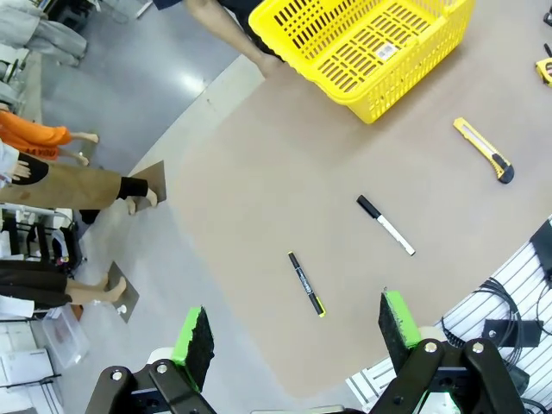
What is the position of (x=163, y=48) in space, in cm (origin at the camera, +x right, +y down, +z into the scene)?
(-91.8, -132.9, 225.4)

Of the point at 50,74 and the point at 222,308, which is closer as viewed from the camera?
the point at 222,308

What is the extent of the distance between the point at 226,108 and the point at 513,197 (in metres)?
1.699

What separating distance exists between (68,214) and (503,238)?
3079 millimetres

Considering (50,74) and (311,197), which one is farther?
(50,74)

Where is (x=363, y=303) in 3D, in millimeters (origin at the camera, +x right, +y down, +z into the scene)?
(157, 165, 512)

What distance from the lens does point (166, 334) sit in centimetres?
179.3

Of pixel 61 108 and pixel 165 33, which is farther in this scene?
pixel 61 108

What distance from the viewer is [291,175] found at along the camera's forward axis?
23.69 inches

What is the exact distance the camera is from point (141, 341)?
1887mm

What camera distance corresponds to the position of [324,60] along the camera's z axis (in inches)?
23.33

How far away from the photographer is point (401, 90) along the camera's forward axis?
484mm

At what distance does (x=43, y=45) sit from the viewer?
2448 millimetres

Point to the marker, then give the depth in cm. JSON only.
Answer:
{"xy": [385, 225], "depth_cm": 50.9}

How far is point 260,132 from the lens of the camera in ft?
2.119

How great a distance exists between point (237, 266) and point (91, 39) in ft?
12.636

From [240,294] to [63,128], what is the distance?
245.3 cm

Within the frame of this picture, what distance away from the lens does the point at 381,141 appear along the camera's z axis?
532mm
